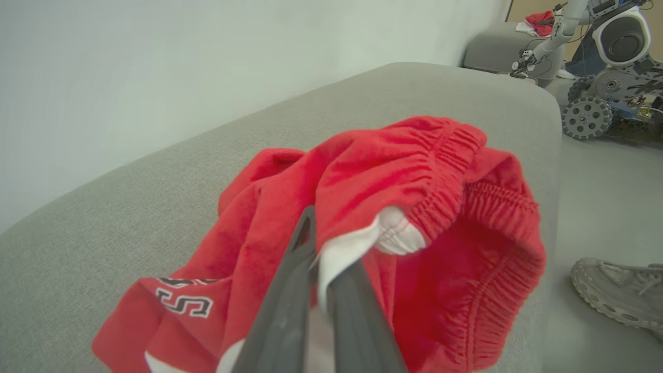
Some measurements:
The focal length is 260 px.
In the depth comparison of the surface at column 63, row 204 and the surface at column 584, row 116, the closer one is the surface at column 63, row 204.
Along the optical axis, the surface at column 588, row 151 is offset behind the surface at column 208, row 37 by 69.3 centimeters.
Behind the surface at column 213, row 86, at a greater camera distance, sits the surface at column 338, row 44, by 14.3 centimeters.
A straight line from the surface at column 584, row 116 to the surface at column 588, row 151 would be 16.2 centimeters long.
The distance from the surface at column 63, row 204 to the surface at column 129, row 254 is 11.7 centimeters.
